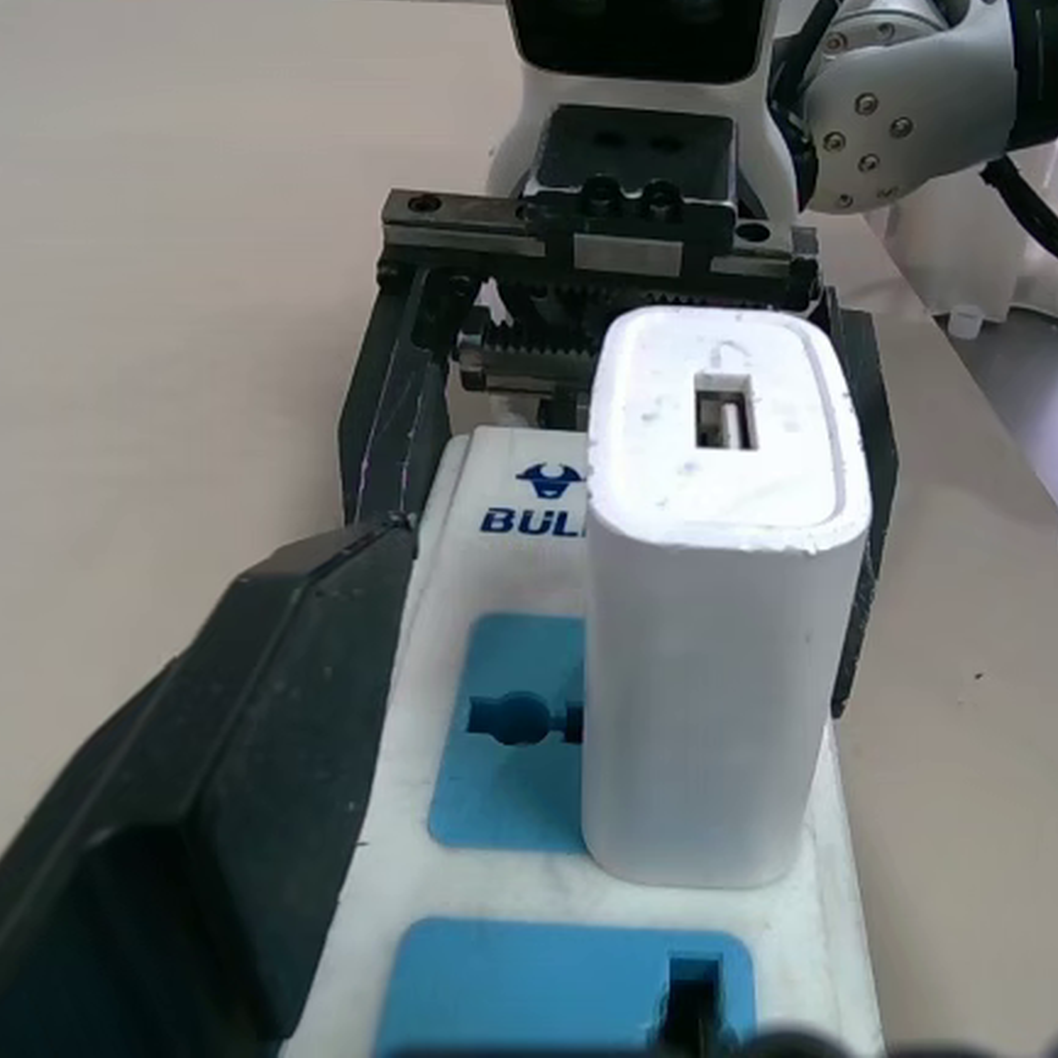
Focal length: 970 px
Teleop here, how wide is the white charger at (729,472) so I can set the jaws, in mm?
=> Approximately 23 mm.
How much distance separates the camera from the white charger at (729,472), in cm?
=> Maybe 8.4 cm.
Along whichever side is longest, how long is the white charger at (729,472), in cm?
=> Around 6.1 cm long.
